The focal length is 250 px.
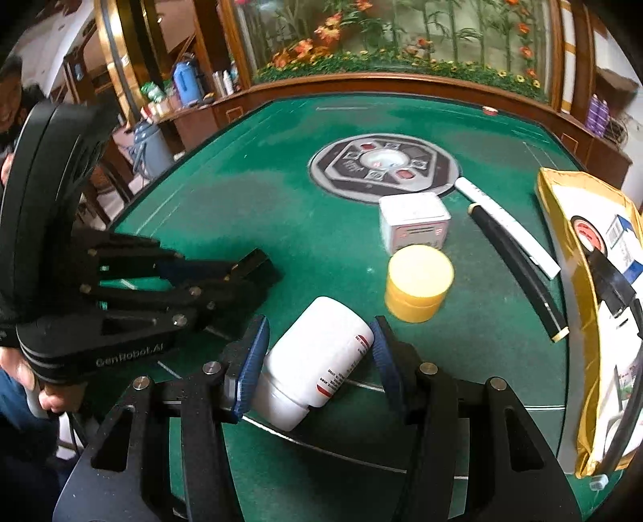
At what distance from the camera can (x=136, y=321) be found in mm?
82

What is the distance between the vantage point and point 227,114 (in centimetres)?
130.7

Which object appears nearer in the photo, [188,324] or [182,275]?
[188,324]

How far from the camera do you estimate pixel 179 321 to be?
0.096m

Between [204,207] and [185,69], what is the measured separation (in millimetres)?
1638

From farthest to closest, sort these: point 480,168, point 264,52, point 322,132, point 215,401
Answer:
point 264,52 → point 322,132 → point 480,168 → point 215,401

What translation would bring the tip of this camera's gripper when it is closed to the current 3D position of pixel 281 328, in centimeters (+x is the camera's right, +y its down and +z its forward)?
(-2.7, 0.9, 3.6)

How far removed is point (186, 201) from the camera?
0.311 metres

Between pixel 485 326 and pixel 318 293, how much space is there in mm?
123

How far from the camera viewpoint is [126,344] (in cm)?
7.1

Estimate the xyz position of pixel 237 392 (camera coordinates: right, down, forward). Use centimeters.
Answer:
(-2.5, 4.1, 6.7)

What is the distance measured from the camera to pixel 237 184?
310mm

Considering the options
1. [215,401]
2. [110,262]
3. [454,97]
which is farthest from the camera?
[454,97]

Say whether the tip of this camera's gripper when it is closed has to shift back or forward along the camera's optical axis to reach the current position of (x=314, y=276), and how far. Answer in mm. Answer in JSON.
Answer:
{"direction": "forward", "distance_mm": 61}

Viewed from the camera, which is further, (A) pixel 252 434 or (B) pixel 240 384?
(A) pixel 252 434

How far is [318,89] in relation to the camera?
3.598 feet

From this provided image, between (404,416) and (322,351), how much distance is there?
0.143 feet

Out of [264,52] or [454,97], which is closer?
[454,97]

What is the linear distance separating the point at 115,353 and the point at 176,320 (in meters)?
0.034

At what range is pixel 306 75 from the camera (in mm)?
1093

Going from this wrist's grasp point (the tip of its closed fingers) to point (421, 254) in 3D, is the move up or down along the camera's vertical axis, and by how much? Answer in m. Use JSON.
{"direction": "up", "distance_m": 0.042}

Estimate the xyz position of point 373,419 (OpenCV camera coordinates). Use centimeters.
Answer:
(3.1, 8.9, 11.8)

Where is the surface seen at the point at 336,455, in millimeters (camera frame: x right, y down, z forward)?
(10, 107, 107)

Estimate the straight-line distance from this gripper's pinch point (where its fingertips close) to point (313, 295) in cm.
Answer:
5.2

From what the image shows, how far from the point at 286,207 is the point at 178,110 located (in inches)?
70.21

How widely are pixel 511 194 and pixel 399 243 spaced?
183mm

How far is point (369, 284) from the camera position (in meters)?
0.178
